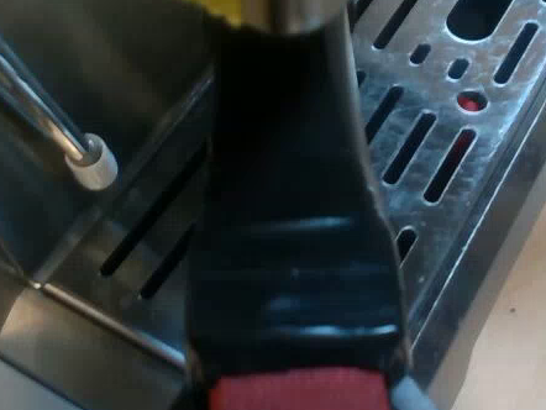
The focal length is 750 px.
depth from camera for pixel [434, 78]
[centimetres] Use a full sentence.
The depth of pixel [434, 78] is 28.3 centimetres.
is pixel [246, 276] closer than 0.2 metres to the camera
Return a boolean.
True
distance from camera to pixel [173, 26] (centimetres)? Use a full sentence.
In camera coordinates, pixel [173, 26] has a depth of 25.9 centimetres.
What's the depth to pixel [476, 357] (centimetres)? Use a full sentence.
The camera is separated from pixel [476, 357] by 28.4 centimetres.
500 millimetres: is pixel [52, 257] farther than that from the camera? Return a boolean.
False
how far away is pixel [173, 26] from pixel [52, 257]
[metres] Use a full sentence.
distance from pixel [52, 257] to pixel [173, 26] is roughly 0.088 metres
